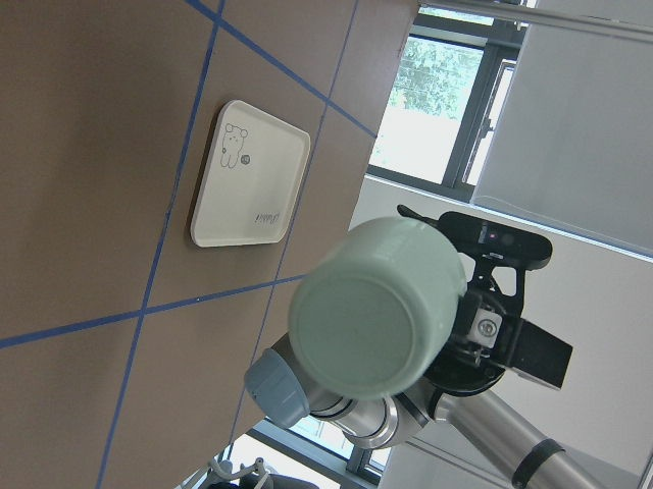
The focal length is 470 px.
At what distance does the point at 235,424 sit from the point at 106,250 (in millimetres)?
665

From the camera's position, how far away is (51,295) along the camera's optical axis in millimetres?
506

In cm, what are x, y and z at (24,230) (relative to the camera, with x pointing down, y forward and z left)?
(-1.5, 45.2, 28.9)

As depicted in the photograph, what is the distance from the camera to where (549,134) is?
7.287 feet

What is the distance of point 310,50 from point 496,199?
1.729 meters

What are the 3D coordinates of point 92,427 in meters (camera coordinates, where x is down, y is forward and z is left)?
(0.245, 0.639, 0.317)

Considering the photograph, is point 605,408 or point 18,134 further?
point 605,408

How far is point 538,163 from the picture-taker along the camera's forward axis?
2.245 meters

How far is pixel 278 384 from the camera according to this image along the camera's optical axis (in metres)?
0.440

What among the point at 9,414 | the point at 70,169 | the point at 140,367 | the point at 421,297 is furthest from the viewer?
the point at 140,367

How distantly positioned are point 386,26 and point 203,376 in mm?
876

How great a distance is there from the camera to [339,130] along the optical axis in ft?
3.490

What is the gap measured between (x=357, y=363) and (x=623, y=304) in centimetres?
226.3

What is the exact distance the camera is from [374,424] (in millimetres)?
527

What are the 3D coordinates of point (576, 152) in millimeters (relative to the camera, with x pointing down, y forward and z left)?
(-436, 2185, -1157)

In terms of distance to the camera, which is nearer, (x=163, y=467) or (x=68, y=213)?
(x=68, y=213)

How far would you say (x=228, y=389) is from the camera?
3.242ft

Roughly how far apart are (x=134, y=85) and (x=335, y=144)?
23.91 inches

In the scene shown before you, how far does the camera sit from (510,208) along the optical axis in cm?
230.4

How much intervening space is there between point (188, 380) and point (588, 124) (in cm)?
211.5

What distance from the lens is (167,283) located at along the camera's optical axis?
2.243ft

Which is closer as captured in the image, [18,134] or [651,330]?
[18,134]

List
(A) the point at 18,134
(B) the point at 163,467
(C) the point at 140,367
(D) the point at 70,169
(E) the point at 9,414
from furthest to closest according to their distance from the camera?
(B) the point at 163,467
(C) the point at 140,367
(E) the point at 9,414
(D) the point at 70,169
(A) the point at 18,134
